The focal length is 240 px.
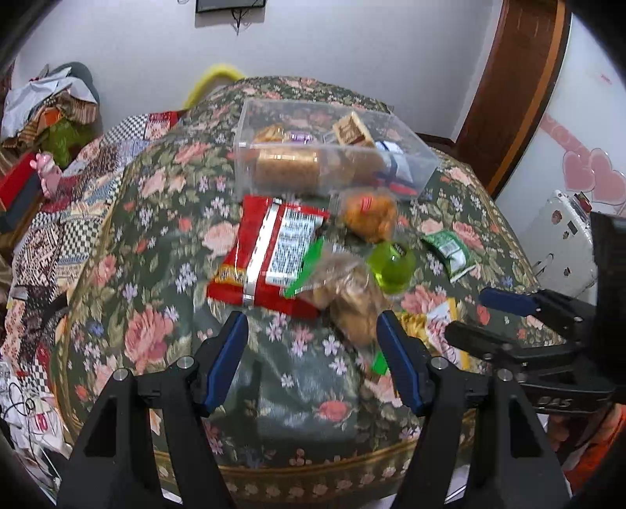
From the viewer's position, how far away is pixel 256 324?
0.18 metres

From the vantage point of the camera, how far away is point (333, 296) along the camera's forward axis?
0.17m

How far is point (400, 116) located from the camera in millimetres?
1705

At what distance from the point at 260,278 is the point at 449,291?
196mm

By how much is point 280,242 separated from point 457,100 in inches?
94.84

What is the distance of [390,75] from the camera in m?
1.38

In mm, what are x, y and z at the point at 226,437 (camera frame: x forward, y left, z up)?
(126, 63, -133)

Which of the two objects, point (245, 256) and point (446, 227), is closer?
point (245, 256)

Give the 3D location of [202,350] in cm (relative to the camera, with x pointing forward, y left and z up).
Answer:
(8.1, 4.3, -3.8)

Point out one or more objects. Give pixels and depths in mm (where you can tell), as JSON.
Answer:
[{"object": "white appliance", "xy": [563, 239]}, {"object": "small green packet", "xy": [450, 253], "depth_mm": 244}, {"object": "floral-covered table", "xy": [164, 243], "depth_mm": 218}, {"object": "green jelly cup", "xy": [393, 266], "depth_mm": 203}, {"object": "orange snack bag", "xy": [368, 213], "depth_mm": 236}, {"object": "clear plastic bin", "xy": [415, 157]}]

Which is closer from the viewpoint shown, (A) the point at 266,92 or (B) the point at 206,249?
(B) the point at 206,249

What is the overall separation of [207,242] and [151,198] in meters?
0.14

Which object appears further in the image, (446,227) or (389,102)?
(389,102)

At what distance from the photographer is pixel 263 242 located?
20.4 centimetres

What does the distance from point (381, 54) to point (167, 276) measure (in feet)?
6.10

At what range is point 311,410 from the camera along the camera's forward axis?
14.4cm

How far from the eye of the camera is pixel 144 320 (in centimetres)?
17.0

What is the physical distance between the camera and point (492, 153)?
1.52m
